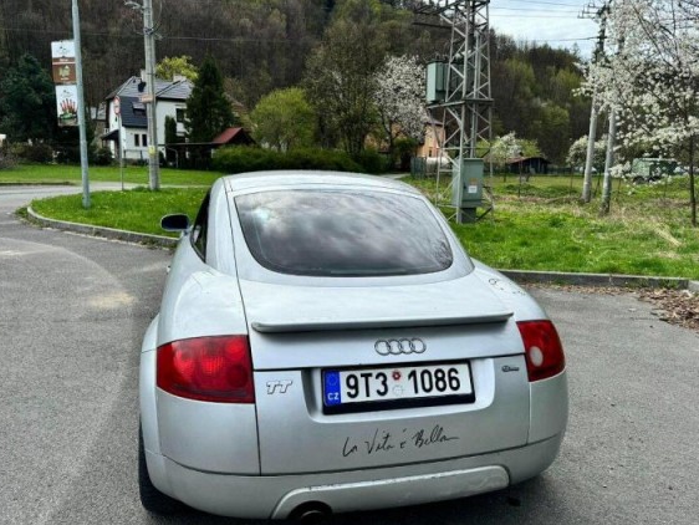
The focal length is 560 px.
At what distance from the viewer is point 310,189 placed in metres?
3.32

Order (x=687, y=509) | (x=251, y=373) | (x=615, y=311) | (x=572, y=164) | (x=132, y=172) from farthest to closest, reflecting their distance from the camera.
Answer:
(x=572, y=164) > (x=132, y=172) > (x=615, y=311) > (x=687, y=509) > (x=251, y=373)

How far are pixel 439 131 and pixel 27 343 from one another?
215ft

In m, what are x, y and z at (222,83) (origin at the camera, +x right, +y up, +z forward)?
(-12.59, 17.65, 55.39)

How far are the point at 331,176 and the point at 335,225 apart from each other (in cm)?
81

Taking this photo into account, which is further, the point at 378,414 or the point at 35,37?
the point at 35,37

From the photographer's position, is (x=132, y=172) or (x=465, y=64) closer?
(x=465, y=64)

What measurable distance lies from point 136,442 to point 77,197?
15.2 meters

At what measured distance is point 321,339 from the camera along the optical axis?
6.87ft

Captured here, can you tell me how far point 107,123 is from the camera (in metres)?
69.8

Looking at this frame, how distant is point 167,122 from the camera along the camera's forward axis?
54718mm

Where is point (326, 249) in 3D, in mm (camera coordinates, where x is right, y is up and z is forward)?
(-113, 65, 2772)

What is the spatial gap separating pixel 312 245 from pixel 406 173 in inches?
2084

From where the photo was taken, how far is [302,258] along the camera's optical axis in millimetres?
2685

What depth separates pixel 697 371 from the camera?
4.67 metres

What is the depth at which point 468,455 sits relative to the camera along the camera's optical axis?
86.1 inches

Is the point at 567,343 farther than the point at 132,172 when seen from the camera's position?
No

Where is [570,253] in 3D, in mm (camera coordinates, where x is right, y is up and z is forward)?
(3742, 159, 9402)

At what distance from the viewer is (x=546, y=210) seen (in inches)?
743

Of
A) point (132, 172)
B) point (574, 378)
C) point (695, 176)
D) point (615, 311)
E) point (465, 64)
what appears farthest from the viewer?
point (132, 172)

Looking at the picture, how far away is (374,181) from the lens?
3.70m

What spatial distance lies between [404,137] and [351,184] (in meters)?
55.5

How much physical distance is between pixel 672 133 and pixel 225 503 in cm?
1695
